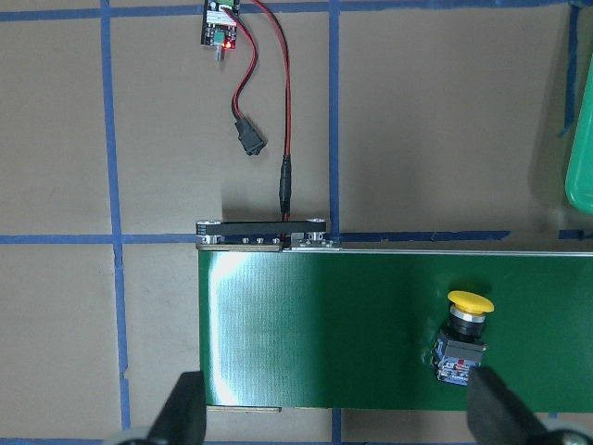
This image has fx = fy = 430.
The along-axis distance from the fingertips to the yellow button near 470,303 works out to 21.3 centimetres.
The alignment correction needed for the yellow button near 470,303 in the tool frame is 13.5 centimetres to the right and 3.6 centimetres down.
